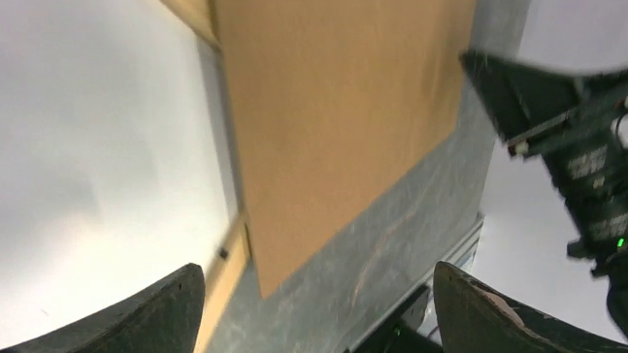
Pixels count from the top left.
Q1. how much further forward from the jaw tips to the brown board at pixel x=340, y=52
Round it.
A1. 15 centimetres.

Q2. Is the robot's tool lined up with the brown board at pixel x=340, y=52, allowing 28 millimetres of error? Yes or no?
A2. Yes.

